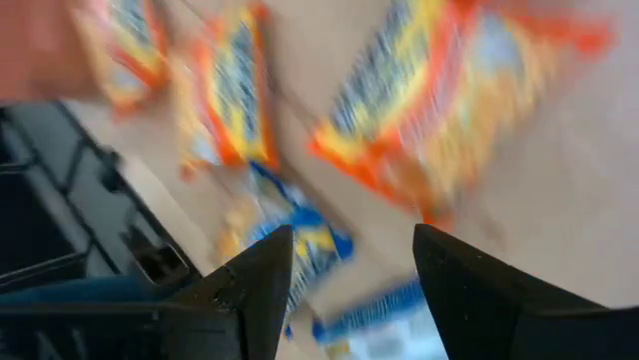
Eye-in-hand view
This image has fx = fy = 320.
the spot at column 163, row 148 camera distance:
371 mm
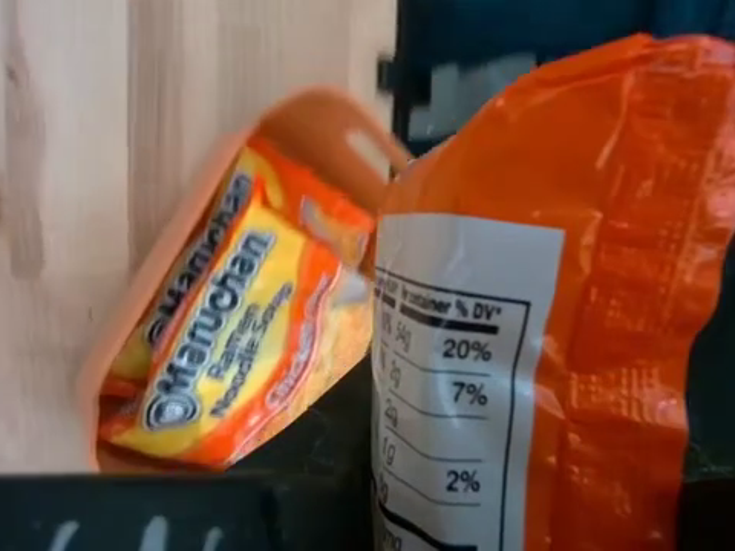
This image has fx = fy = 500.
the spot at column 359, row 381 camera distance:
83 mm
